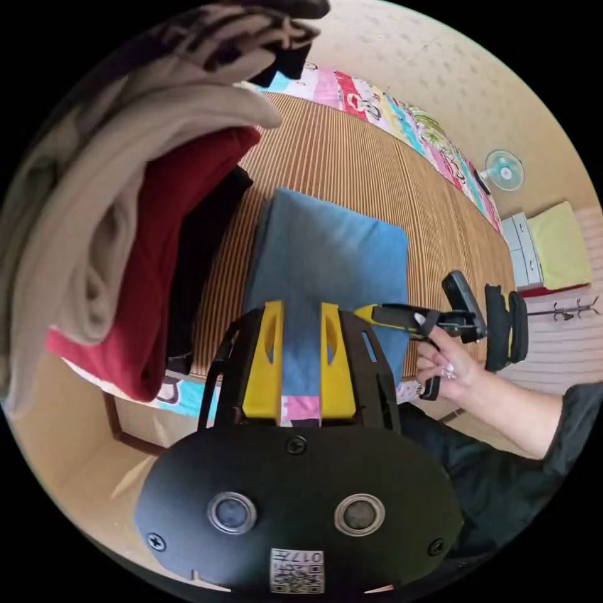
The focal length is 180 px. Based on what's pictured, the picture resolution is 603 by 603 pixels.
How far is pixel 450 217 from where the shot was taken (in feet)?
1.497

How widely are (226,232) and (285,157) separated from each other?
213 millimetres

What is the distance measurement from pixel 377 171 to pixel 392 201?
100mm

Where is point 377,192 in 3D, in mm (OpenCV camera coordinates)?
(170, -274, 346)

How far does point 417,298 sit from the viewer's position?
0.354m

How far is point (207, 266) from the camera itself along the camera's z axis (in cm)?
22.8

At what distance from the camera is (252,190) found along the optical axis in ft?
0.860

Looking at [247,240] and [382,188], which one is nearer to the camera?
[247,240]

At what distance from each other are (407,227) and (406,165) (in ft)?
0.889

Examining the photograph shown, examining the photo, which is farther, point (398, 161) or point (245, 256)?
point (398, 161)

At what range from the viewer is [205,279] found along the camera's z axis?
23.4 centimetres

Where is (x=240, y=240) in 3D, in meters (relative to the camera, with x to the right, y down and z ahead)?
(-0.102, -0.105, 0.255)

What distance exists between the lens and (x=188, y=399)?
0.723 feet

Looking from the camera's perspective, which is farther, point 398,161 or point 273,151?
point 398,161

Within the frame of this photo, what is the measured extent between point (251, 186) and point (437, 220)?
0.536m

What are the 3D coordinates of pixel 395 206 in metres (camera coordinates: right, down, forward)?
(0.220, -0.247, 0.358)

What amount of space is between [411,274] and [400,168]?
35.5 centimetres

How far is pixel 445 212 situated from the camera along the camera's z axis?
0.445 m

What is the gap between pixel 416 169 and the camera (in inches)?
16.35

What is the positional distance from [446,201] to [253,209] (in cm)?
69.8

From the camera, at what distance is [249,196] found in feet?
0.851
